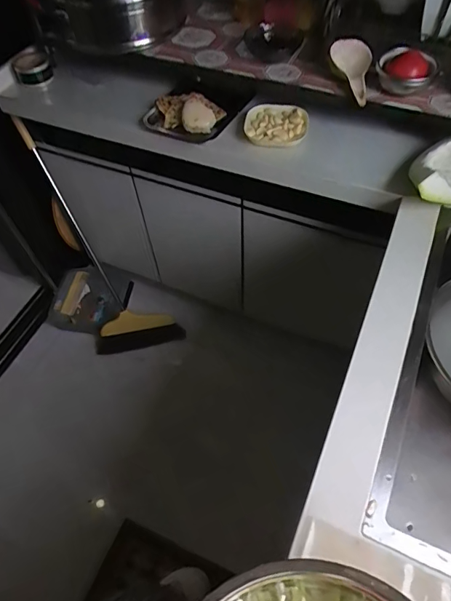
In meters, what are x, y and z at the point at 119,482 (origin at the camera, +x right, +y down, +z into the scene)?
(-0.420, 0.723, 1.662)

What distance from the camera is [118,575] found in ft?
3.888

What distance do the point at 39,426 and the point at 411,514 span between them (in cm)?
142.2

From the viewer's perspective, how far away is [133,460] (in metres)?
1.671

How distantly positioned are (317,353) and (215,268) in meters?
0.503

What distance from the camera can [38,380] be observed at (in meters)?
1.639

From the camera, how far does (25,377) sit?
1.629 metres

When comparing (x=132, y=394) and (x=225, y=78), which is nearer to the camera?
(x=225, y=78)

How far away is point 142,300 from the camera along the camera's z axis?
5.831ft

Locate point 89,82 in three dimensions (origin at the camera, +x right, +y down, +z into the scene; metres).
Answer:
(-0.320, -0.512, 0.984)

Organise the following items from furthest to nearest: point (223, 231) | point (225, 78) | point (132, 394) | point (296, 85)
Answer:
point (132, 394) > point (223, 231) > point (225, 78) > point (296, 85)

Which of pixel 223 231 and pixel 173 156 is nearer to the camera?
pixel 173 156

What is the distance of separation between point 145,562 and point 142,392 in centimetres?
58.8

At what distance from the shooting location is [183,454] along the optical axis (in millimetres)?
1646

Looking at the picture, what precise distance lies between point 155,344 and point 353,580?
1.265 meters

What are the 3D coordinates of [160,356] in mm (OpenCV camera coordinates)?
(-246, 213, 1586)

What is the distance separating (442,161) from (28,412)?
1627mm

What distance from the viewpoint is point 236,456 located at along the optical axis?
1.615 metres

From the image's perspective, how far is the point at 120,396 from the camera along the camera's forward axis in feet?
5.331

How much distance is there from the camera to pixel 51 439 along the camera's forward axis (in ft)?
5.428

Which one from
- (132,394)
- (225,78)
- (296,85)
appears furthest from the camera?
(132,394)

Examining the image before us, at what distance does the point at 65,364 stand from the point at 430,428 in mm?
1304

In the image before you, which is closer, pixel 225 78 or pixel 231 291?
pixel 225 78
